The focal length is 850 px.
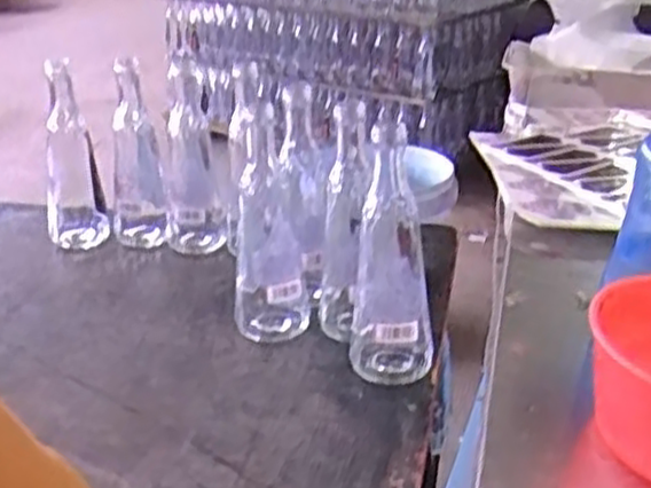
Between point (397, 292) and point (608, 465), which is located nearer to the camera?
point (608, 465)

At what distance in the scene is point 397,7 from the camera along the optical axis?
7.288 ft

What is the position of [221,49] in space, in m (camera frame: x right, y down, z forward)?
(-0.327, -0.612, 2.662)

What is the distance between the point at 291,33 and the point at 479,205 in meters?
0.751

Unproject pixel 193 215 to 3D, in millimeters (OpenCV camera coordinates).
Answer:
(-146, -31, 931)

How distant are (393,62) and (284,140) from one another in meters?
1.749

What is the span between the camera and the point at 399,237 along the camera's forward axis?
69.3 cm

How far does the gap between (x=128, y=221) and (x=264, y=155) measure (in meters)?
0.304

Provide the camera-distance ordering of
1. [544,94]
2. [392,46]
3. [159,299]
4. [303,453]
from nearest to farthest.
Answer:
[303,453]
[159,299]
[544,94]
[392,46]

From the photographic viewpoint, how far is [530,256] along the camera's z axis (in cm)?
85.9

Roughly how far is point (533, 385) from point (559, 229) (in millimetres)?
280

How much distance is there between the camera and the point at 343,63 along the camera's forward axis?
7.911 feet

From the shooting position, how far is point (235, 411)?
66.3 centimetres

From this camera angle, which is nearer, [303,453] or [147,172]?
[303,453]

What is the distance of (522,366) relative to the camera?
2.086 feet

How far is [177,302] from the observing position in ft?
2.866

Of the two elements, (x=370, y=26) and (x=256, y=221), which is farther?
(x=370, y=26)

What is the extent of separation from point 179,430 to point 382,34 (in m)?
1.936

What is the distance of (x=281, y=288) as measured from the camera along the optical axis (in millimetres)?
740

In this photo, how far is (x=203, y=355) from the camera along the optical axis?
750mm

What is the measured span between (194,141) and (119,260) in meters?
0.161

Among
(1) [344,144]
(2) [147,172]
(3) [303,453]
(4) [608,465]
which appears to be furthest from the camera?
(2) [147,172]

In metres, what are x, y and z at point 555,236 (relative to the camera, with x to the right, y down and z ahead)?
(0.231, -0.008, 0.852)
